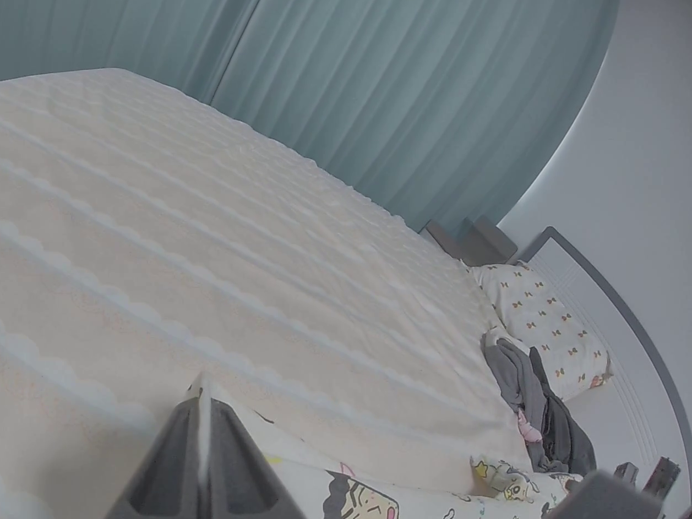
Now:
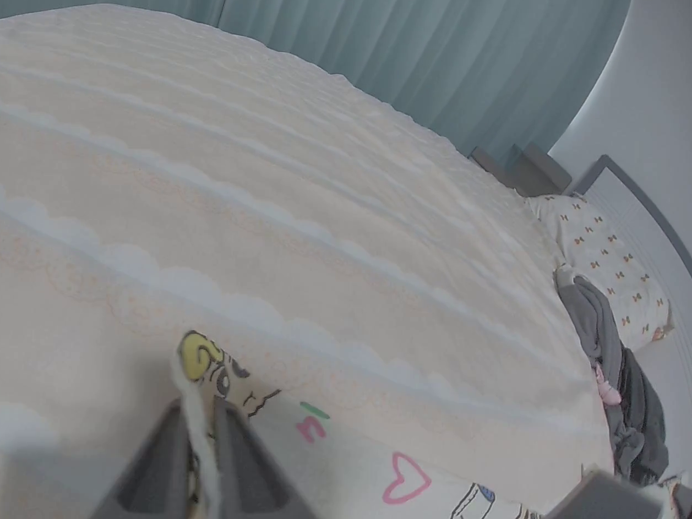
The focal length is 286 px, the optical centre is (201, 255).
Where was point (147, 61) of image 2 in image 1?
[165, 159]
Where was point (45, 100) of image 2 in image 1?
[102, 200]
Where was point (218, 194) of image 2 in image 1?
[220, 289]
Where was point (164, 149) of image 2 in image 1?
[187, 254]
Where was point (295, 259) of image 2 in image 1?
[262, 332]
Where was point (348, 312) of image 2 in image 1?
[290, 364]
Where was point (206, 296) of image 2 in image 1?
[217, 351]
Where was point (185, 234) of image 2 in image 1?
[204, 316]
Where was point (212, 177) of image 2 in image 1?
[216, 277]
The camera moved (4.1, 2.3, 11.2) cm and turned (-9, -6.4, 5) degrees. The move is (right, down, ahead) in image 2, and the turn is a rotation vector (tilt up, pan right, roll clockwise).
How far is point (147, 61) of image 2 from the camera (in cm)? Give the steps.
In image 1: (165, 159)
Lens distortion: too large to triangulate
Depth by eye ≈ 31.5 cm
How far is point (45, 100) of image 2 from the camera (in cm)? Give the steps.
In image 1: (102, 200)
Lens distortion: too large to triangulate
Depth by eye ≈ 19.5 cm
